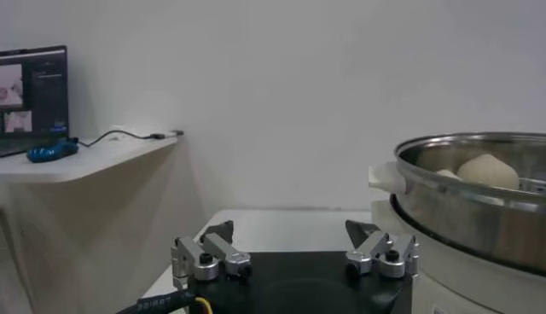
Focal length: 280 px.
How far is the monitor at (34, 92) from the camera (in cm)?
80.2
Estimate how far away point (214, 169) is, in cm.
77.6
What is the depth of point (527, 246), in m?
0.234
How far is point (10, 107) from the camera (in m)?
0.818
